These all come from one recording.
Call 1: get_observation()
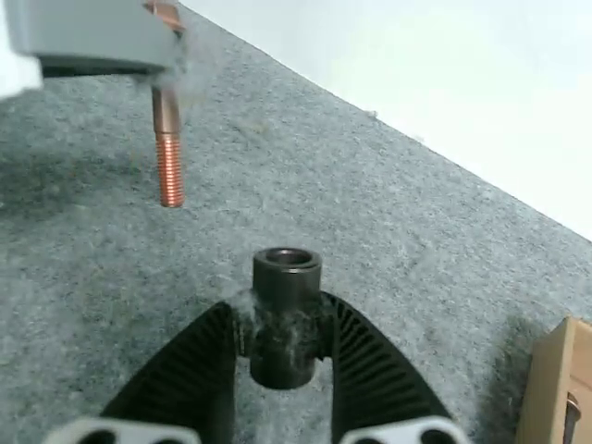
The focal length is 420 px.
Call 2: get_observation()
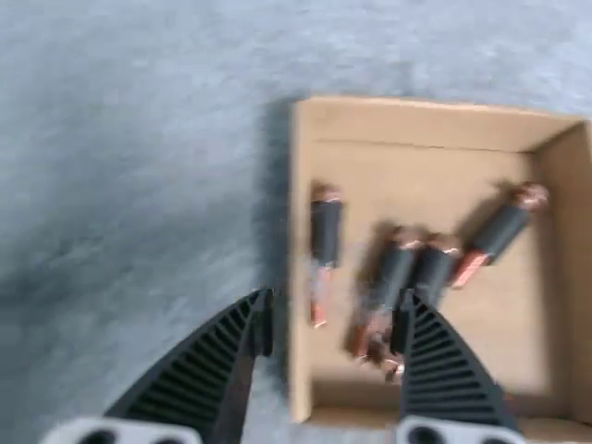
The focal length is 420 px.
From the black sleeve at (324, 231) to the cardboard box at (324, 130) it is 2.3 inches.
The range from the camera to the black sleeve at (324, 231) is 8.4 inches.
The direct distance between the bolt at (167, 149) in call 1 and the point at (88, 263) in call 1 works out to 4.6 inches.
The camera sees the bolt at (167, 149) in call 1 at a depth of 6.4 inches.
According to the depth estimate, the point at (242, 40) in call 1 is 22.2 inches from the camera.
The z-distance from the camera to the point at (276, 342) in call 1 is 4.3 inches.
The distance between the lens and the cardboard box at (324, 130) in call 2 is 9.1 inches.
